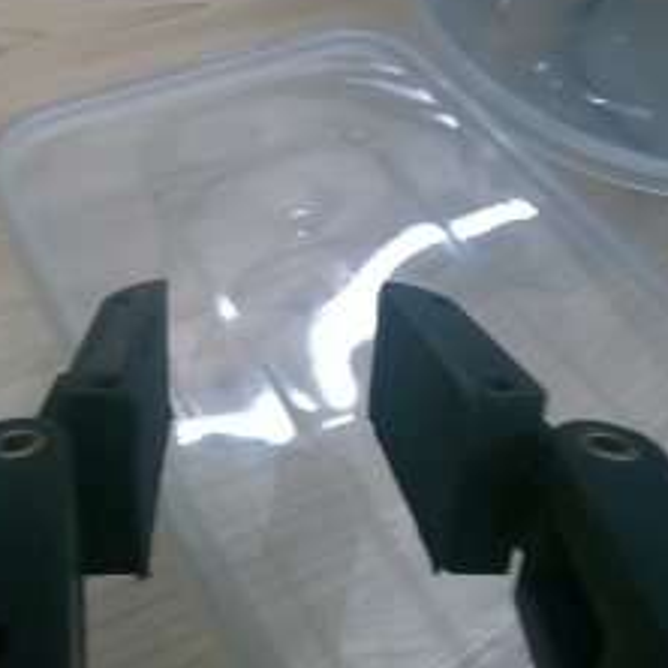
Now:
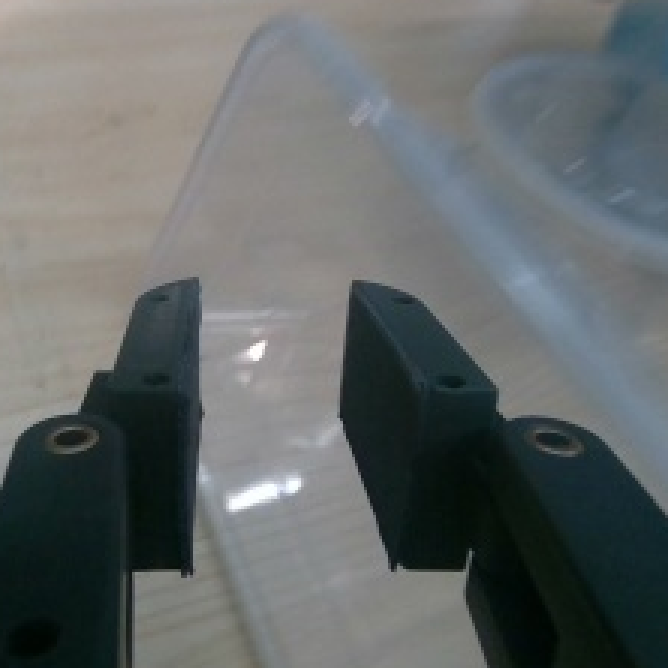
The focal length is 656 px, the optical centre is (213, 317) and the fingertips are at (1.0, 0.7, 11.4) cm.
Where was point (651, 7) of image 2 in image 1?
out of view
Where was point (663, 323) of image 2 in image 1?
[656, 247]
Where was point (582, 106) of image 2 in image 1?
out of view
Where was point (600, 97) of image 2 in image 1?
out of view
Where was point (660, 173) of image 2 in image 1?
[651, 66]
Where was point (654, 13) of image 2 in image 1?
out of view
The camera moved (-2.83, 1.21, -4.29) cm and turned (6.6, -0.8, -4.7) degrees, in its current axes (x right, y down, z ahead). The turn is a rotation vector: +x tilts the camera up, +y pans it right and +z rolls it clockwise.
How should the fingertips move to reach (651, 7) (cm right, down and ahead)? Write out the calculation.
Match in image 1: out of view, so can't triangulate
Depth by eye ≈ 26.0 cm
Right of the camera ≈ 17.6 cm
Down from the camera ≈ -12.4 cm
Offset = (right, down, depth) - fingertips = (17.6, -12.4, 26.0) - (1.0, 0.7, 11.4) = (16.6, -13.1, 14.6) cm
Is that point where the fingertips would close? no
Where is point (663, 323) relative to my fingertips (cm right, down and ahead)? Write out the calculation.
Match in image 1: (656, 247)
Lens distortion: small
With the camera's turn undone = (656, 247) rotated by (-6.6, 0.8, 4.7) degrees = (670, 360)
Disparity in y = 360 - 323 = 37 px
Pixels from centre = 360 - 317 = 43 px
Depth = (focal length × move down - pixels from centre × move ahead) / disparity = (656 × 1.21 - 43 × (-4.29)) / 37 = (793.76 - (-184.47)) / 37 = 978.23 / 37 = 26.4 cm
Right of the camera ≈ 18.3 cm
Down from the camera ≈ 0.2 cm
Offset = (right, down, depth) - fingertips = (18.3, 0.2, 26.4) - (1.0, 0.7, 11.4) = (17.3, -0.5, 15.0) cm
Is that point where the fingertips would close? no
